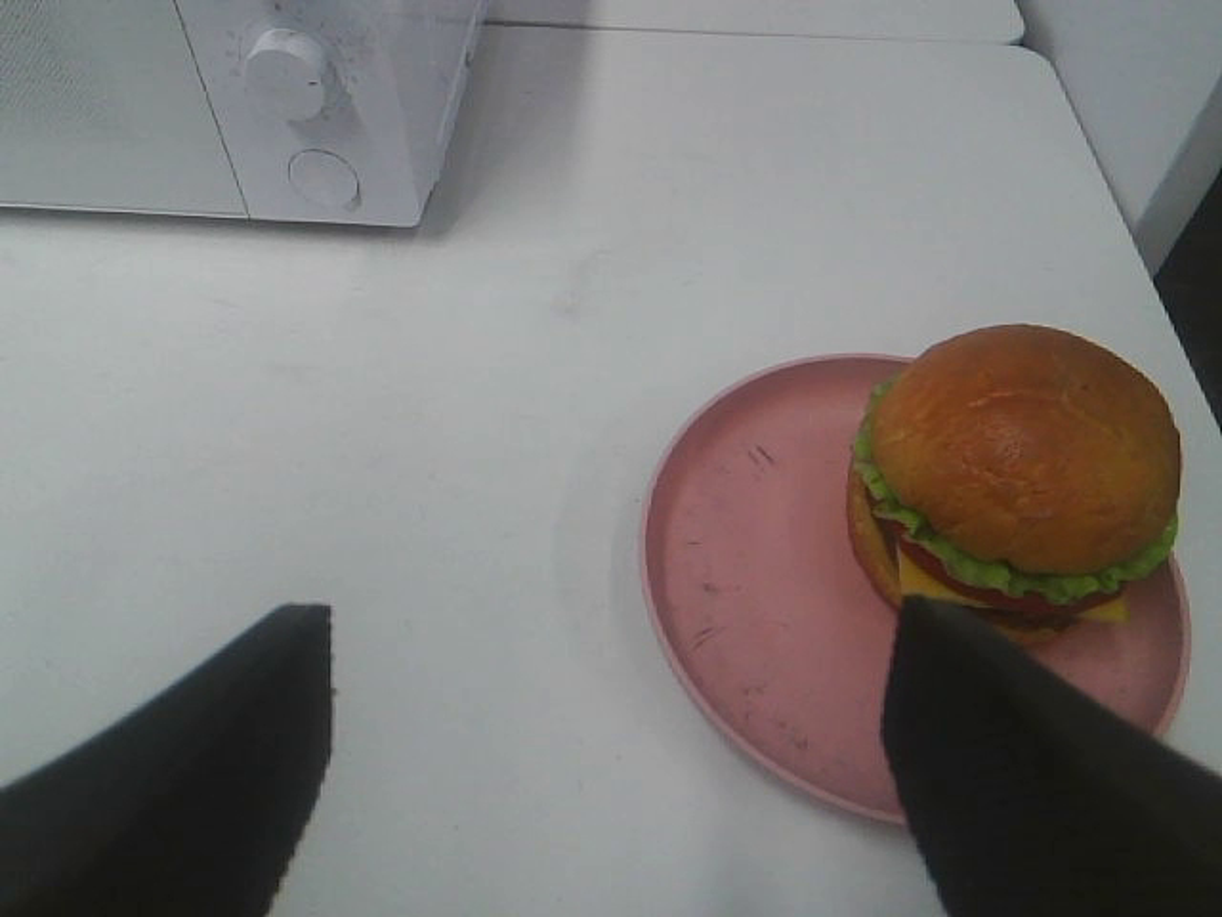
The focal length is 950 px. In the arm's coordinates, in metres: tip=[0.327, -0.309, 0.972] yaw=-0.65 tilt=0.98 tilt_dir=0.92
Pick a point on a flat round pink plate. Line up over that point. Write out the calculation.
Flat round pink plate: pixel (764, 595)
Where the gripper would land: below the picture
Offset right in the picture ≈ 0.071 m
Offset up in the picture ≈ 0.122 m
Picture right, in the arm's axes = (cos(yaw), sin(yaw)) = (cos(-0.65), sin(-0.65)) = (0.796, -0.605)
Picture up, in the arm's axes = (-sin(yaw), cos(yaw)) = (0.605, 0.796)
Move = offset right × picture right + offset up × picture up = 0.071 × (0.796, -0.605) + 0.122 × (0.605, 0.796) = (0.130, 0.054) m
Goal = tip + move = (0.327, -0.309) + (0.130, 0.054) = (0.457, -0.255) m
Distance to move = √(0.130² + 0.054²) = 0.141 m
Lined up to begin with (within 0.02 m)? 0.141 ≥ 0.02, so no
